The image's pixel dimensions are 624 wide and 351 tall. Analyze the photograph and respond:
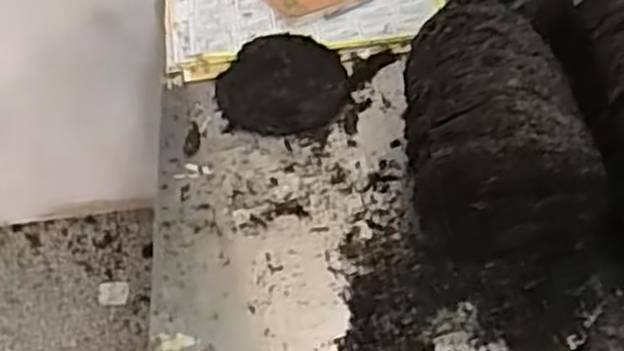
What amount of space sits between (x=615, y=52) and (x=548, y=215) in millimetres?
230

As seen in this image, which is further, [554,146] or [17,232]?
[17,232]

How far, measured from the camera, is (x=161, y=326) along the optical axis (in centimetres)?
83.9

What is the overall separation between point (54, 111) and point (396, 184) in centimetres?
91.1

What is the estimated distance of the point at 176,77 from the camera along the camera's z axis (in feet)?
3.677

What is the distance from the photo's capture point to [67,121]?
5.249ft

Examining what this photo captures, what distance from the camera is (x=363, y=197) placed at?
0.954m

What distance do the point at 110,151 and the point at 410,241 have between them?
959 millimetres

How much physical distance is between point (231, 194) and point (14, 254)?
0.948 m

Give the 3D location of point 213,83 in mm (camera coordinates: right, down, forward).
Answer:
(-149, -138, 1109)

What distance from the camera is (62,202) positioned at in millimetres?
1732

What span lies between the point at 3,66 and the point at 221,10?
21.07 inches

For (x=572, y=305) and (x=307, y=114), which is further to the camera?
(x=307, y=114)

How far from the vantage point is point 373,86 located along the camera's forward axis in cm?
109.2

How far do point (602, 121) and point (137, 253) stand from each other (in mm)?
1154

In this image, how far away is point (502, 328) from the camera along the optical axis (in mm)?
803

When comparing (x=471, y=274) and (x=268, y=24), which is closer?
(x=471, y=274)

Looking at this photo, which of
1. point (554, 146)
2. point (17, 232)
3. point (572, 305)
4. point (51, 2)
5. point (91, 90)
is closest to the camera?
point (554, 146)

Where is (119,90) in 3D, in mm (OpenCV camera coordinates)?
(-400, -178, 1544)

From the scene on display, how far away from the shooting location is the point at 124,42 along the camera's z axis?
56.95 inches

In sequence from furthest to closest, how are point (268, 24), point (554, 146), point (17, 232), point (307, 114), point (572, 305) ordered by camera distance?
point (17, 232)
point (268, 24)
point (307, 114)
point (572, 305)
point (554, 146)

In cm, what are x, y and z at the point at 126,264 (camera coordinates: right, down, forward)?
(-41.7, 20.0, 167.4)

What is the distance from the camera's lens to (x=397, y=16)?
47.16 inches
